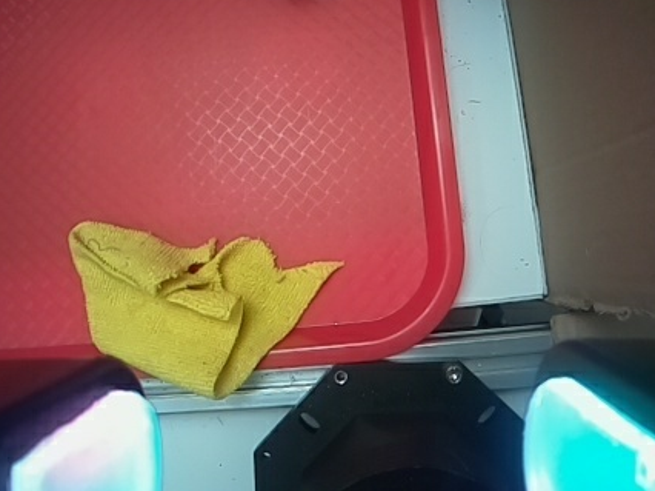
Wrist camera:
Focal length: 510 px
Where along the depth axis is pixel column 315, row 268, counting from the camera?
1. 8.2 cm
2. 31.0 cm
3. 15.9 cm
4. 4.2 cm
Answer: 2
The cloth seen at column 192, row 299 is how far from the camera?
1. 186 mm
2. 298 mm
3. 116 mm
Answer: 2
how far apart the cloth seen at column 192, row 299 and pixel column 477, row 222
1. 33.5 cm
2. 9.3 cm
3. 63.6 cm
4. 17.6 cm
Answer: 4
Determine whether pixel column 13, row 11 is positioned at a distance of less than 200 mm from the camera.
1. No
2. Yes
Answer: 1
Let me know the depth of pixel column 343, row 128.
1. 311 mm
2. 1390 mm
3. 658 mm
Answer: 1
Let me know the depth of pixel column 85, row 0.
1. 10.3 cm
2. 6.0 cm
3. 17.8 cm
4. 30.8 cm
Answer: 4
